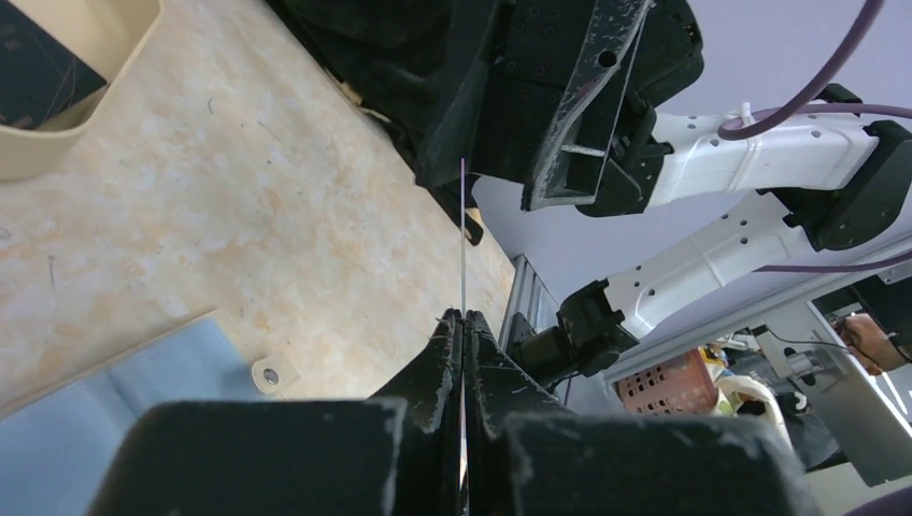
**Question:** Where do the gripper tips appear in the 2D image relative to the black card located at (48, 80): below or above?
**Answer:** below

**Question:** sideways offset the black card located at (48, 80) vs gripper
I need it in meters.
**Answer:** left by 0.203 metres

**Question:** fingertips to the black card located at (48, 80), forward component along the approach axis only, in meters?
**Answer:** 0.130 metres

